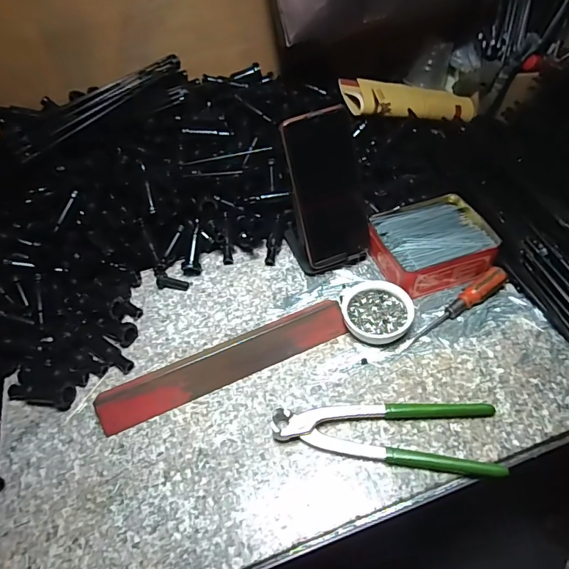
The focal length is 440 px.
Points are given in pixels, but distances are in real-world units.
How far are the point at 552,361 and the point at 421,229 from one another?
19.4cm

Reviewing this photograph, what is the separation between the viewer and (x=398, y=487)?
37.0cm

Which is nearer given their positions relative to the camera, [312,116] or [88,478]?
[88,478]

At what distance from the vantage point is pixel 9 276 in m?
0.499

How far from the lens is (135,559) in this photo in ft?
1.154

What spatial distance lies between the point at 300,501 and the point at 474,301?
27.1 cm

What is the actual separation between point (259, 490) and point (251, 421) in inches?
2.46

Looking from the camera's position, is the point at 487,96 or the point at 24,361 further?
the point at 487,96

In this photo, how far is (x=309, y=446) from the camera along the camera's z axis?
0.399 m

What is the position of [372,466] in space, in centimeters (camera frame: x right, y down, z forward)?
(7.7, 15.8, 38.2)

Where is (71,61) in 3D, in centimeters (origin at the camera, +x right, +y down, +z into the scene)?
(-28.8, -30.1, 59.7)

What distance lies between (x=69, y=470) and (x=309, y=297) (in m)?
0.295

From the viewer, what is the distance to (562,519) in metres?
0.791

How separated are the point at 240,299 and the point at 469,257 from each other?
263mm

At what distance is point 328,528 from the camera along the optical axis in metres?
0.358

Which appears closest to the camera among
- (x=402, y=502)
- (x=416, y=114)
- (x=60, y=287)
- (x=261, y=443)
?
(x=402, y=502)

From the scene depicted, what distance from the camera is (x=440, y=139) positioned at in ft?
2.034

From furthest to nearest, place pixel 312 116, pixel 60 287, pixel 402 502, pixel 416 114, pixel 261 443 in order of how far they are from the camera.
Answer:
pixel 416 114 → pixel 60 287 → pixel 312 116 → pixel 261 443 → pixel 402 502

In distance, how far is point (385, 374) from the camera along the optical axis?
1.450ft

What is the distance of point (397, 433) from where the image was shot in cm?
40.2

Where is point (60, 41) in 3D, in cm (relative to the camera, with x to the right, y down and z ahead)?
(-29.3, -31.8, 57.7)

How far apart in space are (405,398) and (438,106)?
1.524 feet

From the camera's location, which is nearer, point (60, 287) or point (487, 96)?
point (60, 287)
